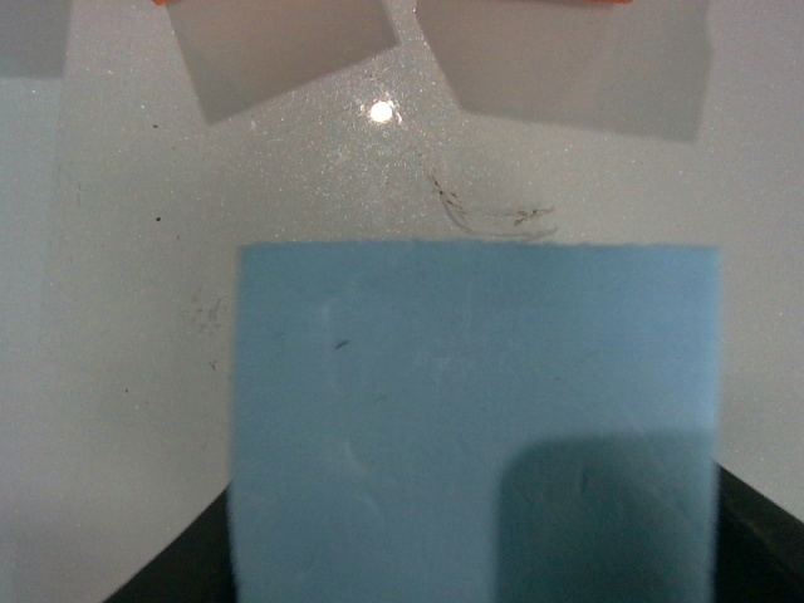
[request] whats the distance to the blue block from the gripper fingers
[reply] 37 mm
